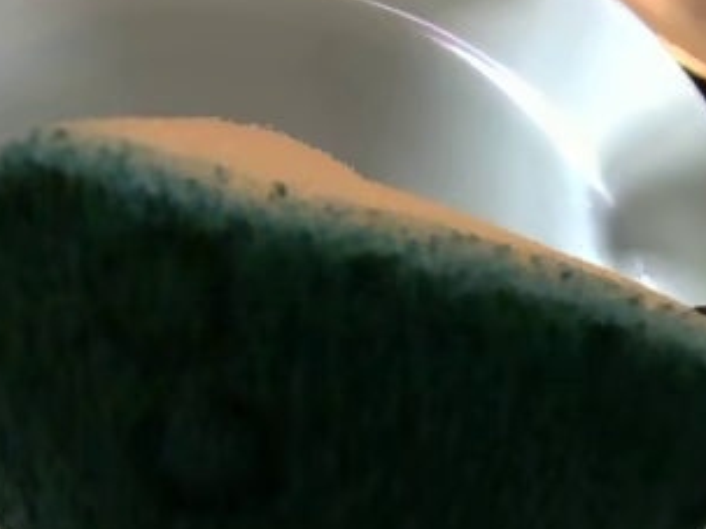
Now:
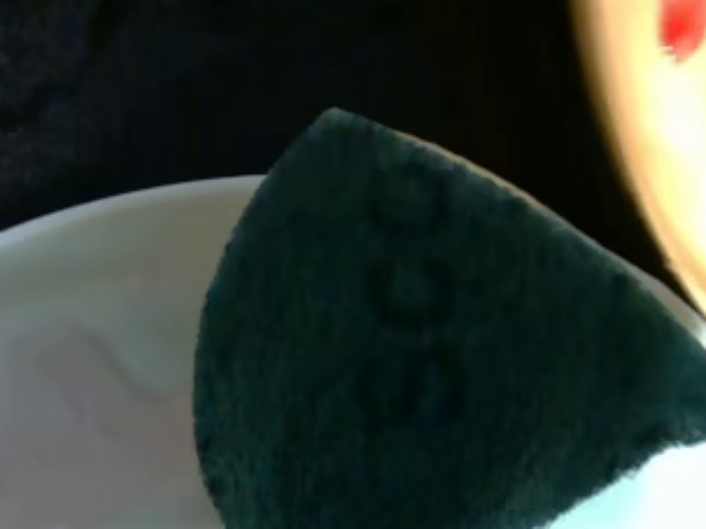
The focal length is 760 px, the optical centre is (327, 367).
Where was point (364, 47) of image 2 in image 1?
out of view
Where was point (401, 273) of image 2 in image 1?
moved
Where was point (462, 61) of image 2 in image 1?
out of view
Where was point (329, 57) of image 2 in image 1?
out of view
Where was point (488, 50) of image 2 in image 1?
out of view
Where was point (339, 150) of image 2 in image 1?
moved
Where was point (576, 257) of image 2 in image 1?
moved
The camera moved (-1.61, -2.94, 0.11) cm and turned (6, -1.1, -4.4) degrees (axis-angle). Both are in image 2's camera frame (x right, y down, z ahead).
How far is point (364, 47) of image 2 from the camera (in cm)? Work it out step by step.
Same point in image 1: out of view, so can't triangulate
Estimated depth ~ 11.0 cm
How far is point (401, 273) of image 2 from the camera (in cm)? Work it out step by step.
Same point in image 1: it moved, so can't triangulate
Estimated depth ~ 8.0 cm
